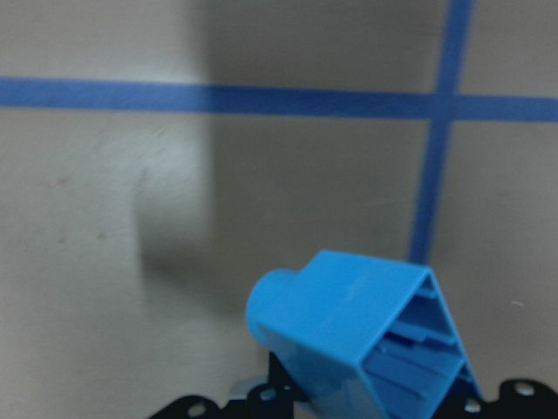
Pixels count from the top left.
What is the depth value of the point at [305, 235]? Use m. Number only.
0.167

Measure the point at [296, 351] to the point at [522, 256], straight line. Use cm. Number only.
13.3

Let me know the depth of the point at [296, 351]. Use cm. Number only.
10.6

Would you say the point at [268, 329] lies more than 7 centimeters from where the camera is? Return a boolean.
true

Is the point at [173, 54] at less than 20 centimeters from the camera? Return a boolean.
true

